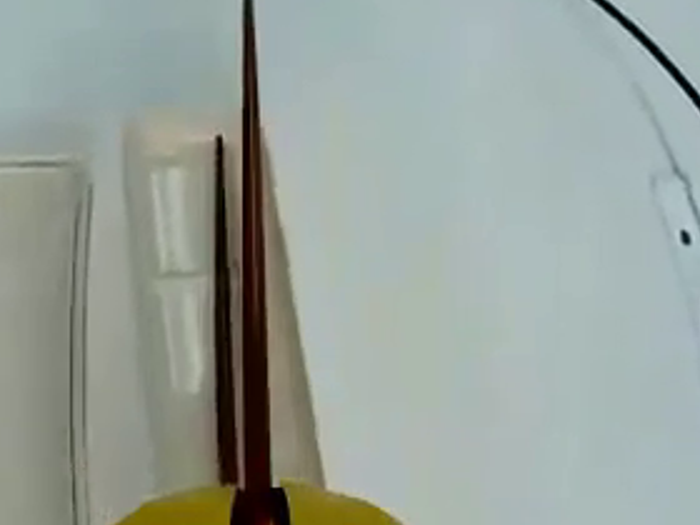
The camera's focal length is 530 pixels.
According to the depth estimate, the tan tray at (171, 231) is 18.3 centimeters from the camera.
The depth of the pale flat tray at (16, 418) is 14.7 centimeters.
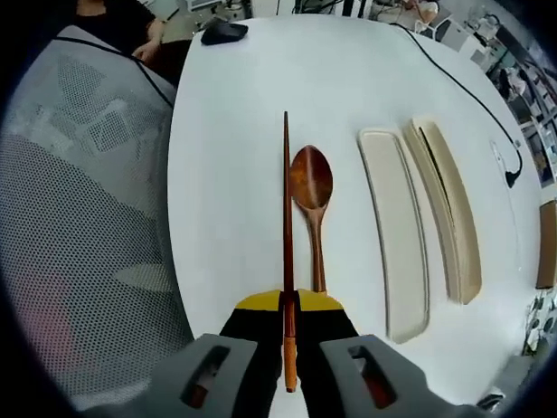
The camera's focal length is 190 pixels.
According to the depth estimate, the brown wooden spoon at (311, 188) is 16.3 centimeters from the camera.
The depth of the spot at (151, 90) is 21.4 centimeters.
